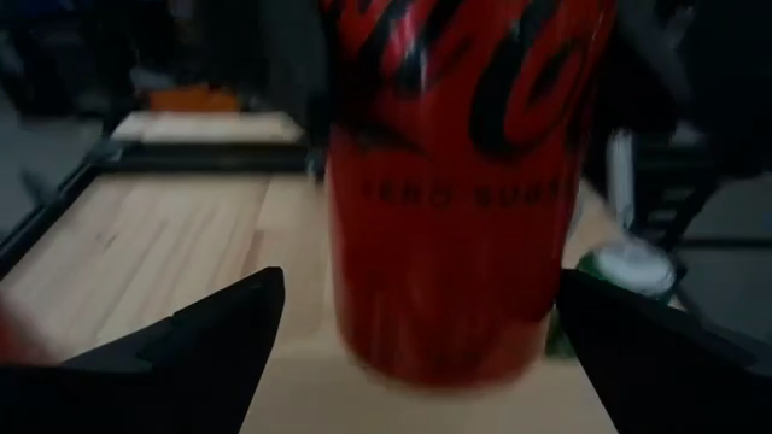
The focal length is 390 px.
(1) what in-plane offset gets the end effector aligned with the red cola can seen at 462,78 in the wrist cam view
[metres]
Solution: Right: 0.003 m; up: 0.055 m
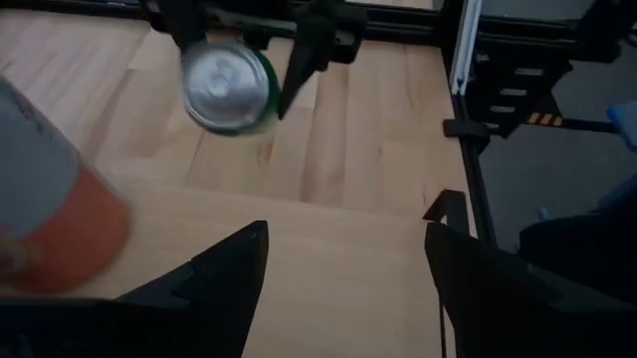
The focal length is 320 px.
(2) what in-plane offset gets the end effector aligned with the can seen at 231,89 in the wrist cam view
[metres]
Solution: Left: 0.068 m; up: 0.040 m
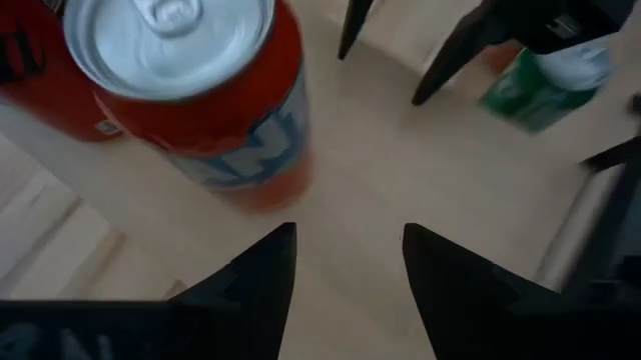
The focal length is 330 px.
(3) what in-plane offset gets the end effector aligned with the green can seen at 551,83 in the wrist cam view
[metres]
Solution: Right: 0.163 m; up: 0.043 m
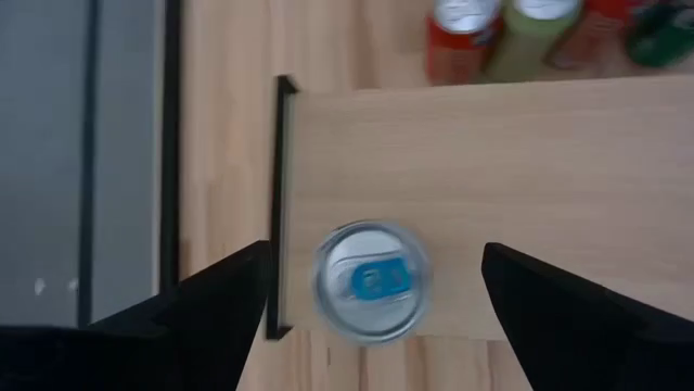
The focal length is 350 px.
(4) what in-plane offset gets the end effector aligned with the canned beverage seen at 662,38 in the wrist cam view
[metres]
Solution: Right: 0.298 m; up: 0.086 m
